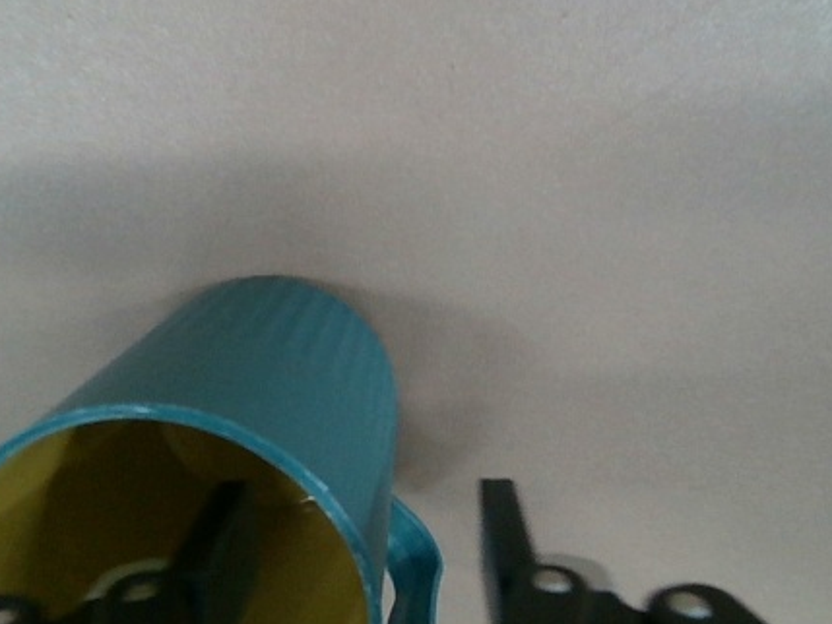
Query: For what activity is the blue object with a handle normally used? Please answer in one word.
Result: Drinking
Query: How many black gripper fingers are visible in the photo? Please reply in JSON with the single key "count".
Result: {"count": 2}
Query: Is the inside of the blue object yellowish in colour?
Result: Yes, it is yellowish.
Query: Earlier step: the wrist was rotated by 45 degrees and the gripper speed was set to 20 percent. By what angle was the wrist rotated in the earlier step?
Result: 45 degrees
Query: camera image wise should i go up or down to be aiming at the handle at (414, 590)
Use a full sentence.
Result: In the wrist camera image, pointing straight at the handle at (414, 590) requires the gripper to move down.
